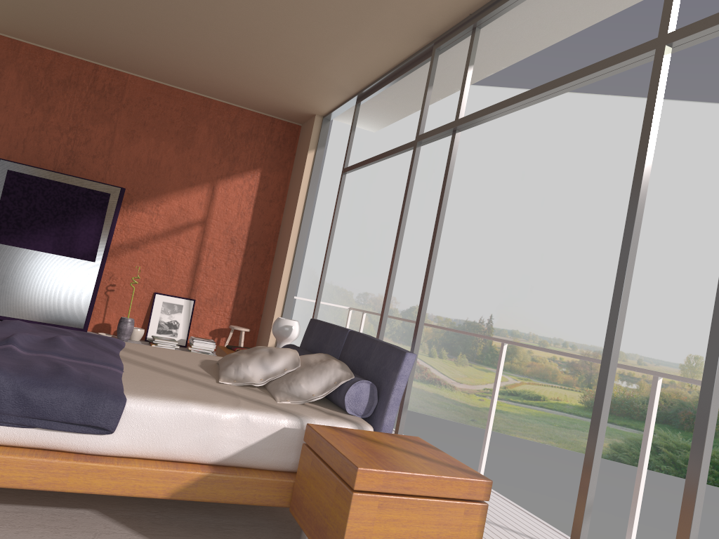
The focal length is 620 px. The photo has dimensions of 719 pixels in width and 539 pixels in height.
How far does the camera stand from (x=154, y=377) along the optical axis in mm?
3090

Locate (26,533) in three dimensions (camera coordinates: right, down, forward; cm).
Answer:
(-129, 102, 241)

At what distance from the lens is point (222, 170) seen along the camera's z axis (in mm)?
7289

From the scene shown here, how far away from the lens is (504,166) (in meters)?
23.3

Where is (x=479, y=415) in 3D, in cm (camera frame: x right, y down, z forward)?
(436, 528, 2256)

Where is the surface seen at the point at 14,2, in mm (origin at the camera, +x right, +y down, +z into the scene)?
(-3062, -2370, 5524)

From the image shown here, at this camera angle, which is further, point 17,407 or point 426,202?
point 426,202

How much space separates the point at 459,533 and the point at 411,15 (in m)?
3.40

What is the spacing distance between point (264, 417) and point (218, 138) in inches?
202

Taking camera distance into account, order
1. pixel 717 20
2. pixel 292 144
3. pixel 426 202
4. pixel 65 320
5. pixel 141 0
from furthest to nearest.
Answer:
pixel 426 202, pixel 292 144, pixel 65 320, pixel 141 0, pixel 717 20

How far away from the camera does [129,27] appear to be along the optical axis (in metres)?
5.56

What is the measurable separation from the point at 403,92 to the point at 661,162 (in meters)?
18.9

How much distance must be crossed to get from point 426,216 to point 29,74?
60.7 ft

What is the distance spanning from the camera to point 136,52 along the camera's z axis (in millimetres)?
6214

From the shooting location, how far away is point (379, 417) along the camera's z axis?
10.2 ft

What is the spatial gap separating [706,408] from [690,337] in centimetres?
2131

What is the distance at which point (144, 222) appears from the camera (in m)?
6.98

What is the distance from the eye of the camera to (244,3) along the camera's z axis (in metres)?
4.63

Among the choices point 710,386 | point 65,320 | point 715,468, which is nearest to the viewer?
point 710,386

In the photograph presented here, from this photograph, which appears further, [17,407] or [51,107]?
[51,107]

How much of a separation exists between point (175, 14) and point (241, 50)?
69 cm

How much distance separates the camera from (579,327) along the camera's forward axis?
2189cm

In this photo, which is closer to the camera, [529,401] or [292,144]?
[292,144]
